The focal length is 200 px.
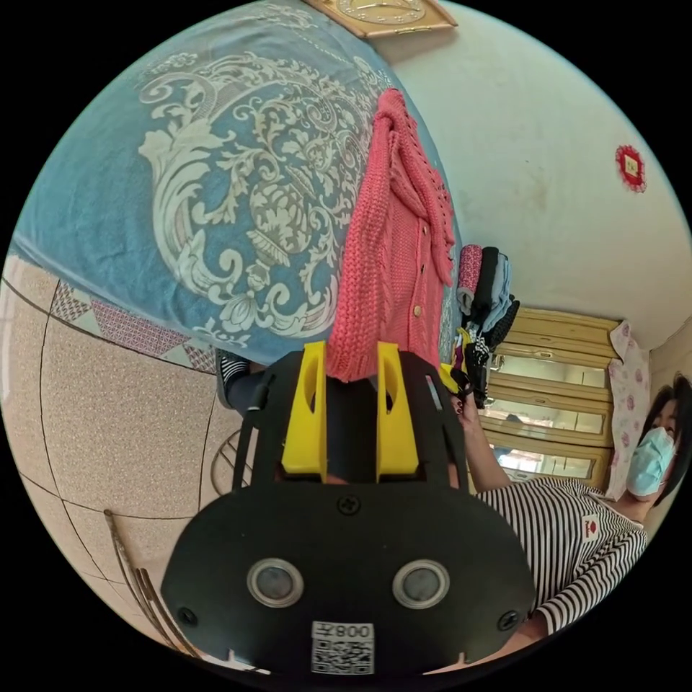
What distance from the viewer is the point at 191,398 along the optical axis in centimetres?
54.6

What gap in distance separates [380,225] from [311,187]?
0.119 metres

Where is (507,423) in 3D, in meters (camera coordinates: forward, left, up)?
(1.384, -1.394, -0.618)

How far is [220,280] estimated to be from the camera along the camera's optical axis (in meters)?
0.127

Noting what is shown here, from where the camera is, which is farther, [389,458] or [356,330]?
[356,330]

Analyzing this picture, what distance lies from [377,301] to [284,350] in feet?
0.420

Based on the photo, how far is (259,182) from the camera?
0.128 m

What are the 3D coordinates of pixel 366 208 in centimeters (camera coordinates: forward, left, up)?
(22.9, -2.4, 19.2)

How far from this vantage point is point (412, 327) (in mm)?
379

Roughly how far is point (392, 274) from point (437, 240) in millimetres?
253

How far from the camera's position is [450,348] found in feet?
3.101

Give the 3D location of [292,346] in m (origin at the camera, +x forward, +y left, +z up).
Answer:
(0.204, 0.058, 0.007)

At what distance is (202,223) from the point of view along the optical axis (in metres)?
0.102

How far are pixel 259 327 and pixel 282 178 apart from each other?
0.147 metres

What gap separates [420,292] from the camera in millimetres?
424

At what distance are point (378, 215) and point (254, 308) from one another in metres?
0.215

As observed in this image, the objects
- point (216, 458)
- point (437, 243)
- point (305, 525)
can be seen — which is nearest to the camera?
point (305, 525)

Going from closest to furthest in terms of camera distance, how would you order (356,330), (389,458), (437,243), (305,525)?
1. (305,525)
2. (389,458)
3. (356,330)
4. (437,243)

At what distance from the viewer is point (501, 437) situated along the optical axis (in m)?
1.375

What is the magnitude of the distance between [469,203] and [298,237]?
1.196m

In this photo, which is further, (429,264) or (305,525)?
(429,264)

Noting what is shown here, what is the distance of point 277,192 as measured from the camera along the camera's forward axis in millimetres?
145
